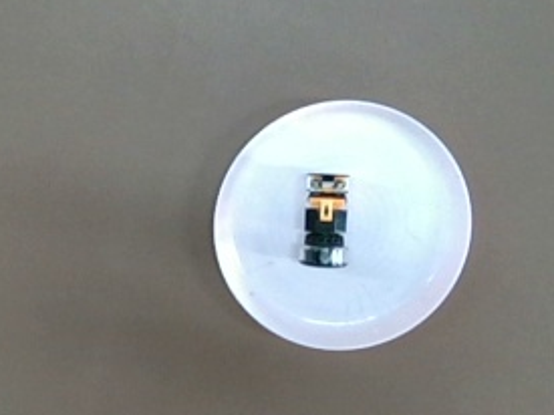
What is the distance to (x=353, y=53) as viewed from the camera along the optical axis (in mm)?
571

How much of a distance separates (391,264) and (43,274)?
0.872ft

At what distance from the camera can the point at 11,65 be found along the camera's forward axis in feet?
1.833

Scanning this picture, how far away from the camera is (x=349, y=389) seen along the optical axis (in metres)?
0.616

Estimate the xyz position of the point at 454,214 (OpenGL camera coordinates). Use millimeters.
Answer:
(126, -6, -585)

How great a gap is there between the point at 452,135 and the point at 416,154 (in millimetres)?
30

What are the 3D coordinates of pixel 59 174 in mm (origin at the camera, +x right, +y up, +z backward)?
(-164, 25, -575)

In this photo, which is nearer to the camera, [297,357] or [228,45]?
[228,45]

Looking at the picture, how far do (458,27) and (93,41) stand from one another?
10.18 inches

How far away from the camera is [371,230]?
0.591 m

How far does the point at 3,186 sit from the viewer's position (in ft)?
1.884

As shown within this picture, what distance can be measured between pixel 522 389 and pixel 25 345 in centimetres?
38.9

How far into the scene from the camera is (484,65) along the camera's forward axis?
0.577 metres

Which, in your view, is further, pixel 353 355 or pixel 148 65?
pixel 353 355

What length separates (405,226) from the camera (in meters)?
0.590

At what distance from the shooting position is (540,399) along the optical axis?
62.4 cm

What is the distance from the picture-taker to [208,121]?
22.61 inches

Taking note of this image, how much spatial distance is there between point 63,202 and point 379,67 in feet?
0.828

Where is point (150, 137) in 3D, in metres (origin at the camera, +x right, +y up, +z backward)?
(-0.095, 0.051, -0.574)

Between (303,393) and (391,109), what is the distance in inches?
8.99

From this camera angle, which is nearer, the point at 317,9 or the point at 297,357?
the point at 317,9
